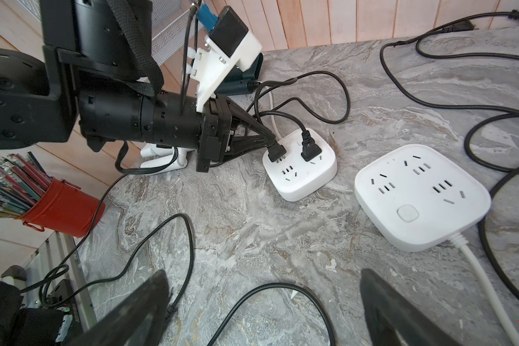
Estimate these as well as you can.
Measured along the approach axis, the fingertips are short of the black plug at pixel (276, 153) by 21.3 cm.
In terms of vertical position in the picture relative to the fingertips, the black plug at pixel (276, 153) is further up.
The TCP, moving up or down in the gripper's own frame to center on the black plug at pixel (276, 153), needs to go 2.2 cm down.
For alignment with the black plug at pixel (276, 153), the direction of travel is right.
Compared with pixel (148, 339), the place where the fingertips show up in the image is higher.
